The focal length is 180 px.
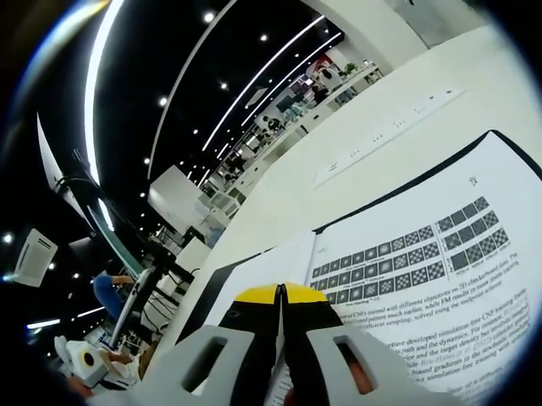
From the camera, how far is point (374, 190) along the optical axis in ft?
0.498

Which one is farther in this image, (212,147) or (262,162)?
(212,147)

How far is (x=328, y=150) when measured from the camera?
0.368m

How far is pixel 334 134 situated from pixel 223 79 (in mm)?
4278

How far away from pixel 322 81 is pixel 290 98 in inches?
59.41

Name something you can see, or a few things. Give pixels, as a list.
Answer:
- printed page [424,279]

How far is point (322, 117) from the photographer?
186.4cm

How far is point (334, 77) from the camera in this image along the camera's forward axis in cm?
313.1

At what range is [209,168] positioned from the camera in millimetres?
5256

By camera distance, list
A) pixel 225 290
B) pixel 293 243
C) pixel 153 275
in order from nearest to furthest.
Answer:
pixel 293 243 < pixel 225 290 < pixel 153 275

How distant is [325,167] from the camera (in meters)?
0.305

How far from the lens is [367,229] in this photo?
0.116 meters

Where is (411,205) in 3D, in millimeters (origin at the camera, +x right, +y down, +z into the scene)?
(89, -1, 96)

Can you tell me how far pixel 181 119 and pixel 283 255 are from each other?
14.633ft

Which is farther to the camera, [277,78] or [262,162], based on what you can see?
[277,78]

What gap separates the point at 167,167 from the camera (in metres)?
4.328

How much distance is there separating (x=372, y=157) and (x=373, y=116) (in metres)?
0.176

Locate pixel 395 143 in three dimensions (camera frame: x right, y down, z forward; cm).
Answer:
(14.3, -7.8, 17.4)
